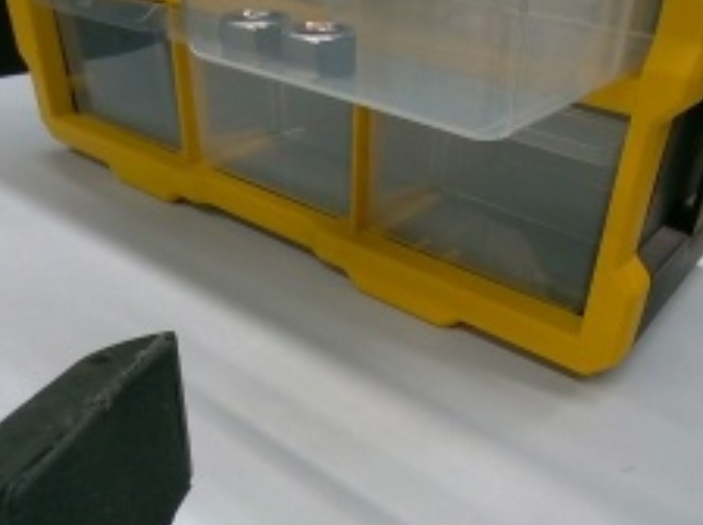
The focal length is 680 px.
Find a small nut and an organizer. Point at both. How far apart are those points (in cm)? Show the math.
Small nut: pixel (320, 42), depth ≈ 18.1 cm
Organizer: pixel (454, 107), depth ≈ 16.3 cm
Gap in the image plane ≈ 4.2 cm
Depth gap = 18.1 - 16.3 = 1.8 cm
Total distance = sqrt(gap in the image plane^2 + depth gap^2) = sqrt(4.2^2 + 1.8^2) = 4.6 cm
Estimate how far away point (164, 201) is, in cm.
38.5
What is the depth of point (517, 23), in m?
0.15
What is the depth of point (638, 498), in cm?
22.3
